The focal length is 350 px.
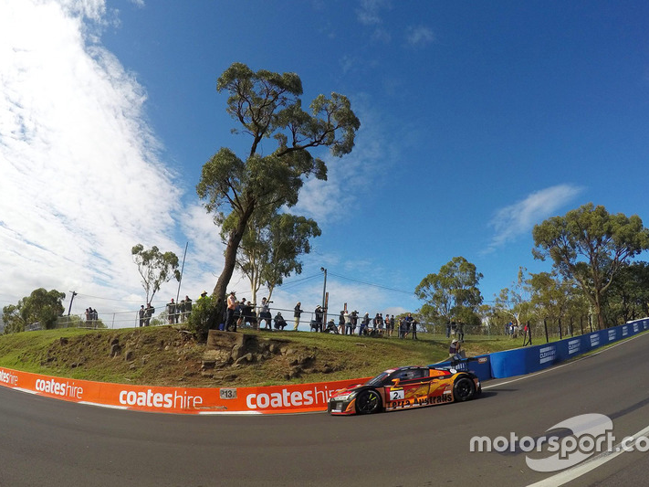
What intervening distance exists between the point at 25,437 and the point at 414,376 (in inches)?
408

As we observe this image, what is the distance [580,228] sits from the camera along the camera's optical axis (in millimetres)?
40860

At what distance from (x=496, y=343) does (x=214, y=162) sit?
86.4 ft

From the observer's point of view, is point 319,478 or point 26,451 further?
point 26,451

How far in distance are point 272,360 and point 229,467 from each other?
12.0 meters

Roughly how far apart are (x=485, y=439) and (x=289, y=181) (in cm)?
1733

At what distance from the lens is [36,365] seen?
82.2ft

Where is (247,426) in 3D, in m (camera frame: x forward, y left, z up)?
(9.55, 2.12, -5.02)

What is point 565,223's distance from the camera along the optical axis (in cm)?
4176

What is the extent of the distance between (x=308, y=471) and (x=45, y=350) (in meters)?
30.5

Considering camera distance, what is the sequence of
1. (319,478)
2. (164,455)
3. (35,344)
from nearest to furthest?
(319,478), (164,455), (35,344)

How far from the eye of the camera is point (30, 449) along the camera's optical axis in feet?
23.9

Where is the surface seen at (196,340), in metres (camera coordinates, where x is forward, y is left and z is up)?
(19.03, 7.03, -5.31)

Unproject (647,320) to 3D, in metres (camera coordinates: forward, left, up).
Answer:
(36.41, -33.72, -8.01)

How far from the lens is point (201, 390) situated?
1267 cm

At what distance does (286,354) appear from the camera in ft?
59.5

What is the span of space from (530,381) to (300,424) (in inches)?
377

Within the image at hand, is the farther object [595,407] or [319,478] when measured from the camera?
[595,407]

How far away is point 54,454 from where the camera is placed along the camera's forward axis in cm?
692

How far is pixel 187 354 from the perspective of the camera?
18.4 metres

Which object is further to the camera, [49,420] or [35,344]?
[35,344]

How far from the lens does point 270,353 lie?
18.2 meters

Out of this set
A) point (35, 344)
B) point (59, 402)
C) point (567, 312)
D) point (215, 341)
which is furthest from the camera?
point (567, 312)
